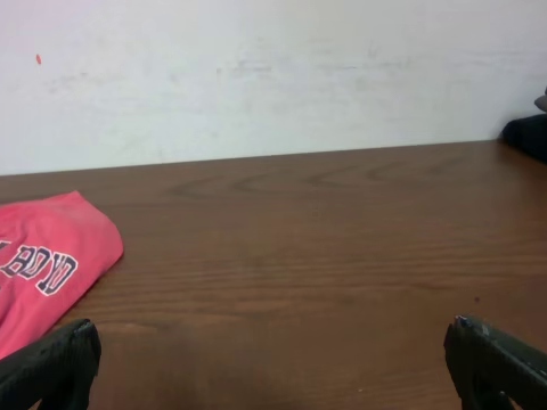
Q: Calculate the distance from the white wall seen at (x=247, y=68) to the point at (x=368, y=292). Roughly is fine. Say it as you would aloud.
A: Three hundred seventy-eight millimetres.
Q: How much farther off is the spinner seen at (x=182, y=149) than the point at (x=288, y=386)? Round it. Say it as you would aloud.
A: Not in frame.
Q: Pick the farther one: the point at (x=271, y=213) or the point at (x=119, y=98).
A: The point at (x=119, y=98).
